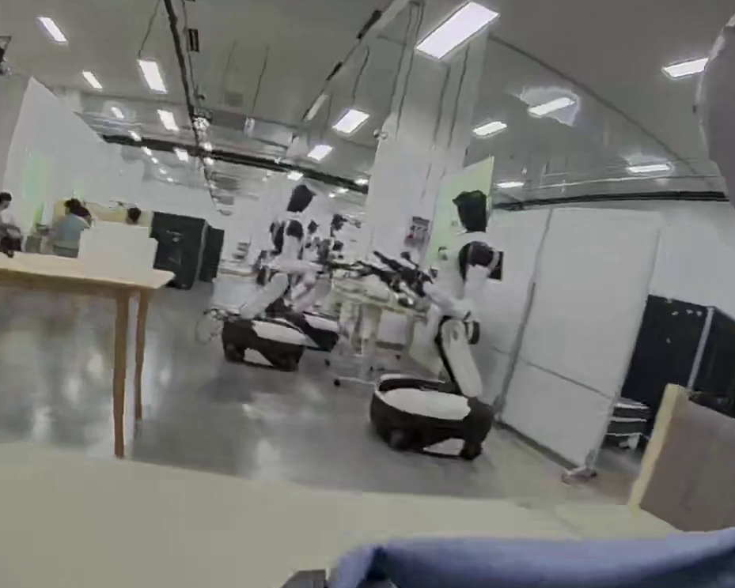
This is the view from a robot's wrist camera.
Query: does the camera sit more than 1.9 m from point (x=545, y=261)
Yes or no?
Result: yes
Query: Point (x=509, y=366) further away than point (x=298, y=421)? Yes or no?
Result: yes
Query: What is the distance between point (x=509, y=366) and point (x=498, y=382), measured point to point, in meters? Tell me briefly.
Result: Roughly 0.18 m.
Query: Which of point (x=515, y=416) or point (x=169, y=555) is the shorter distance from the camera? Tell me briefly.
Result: That would be point (x=169, y=555).
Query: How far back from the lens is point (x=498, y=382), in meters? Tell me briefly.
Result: About 3.52 m.
